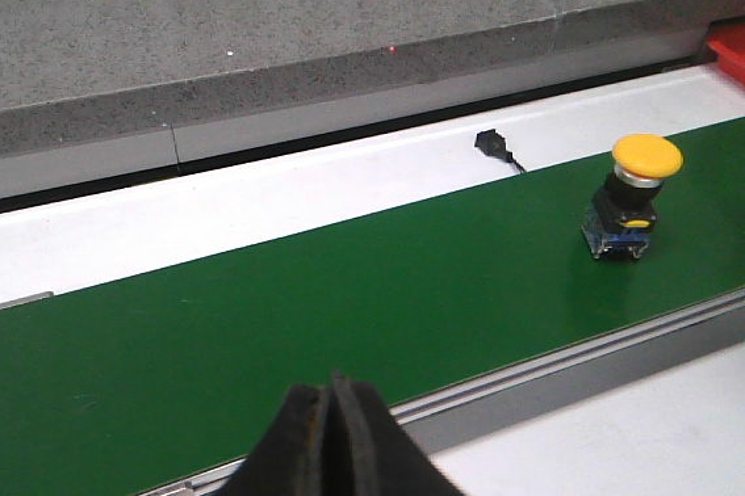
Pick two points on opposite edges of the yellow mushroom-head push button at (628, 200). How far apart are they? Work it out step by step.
Physical size ~ 7.6 cm
Edges: (606, 254), (656, 135)
Size in pixels = sqrt((656 - 606)**2 + (254 - 135)**2) = 129 px
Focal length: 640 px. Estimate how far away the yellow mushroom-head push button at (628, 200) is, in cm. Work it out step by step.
Depth = focal length * physical size / size in pixels = 640 * 7.6 / 129 = 37.7 cm
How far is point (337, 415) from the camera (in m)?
0.111
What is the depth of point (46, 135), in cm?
52.2
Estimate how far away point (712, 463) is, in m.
0.394
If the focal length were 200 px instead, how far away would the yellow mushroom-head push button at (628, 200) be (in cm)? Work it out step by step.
Depth = focal length * physical size / size in pixels = 200 * 7.6 / 129 = 11.8 cm
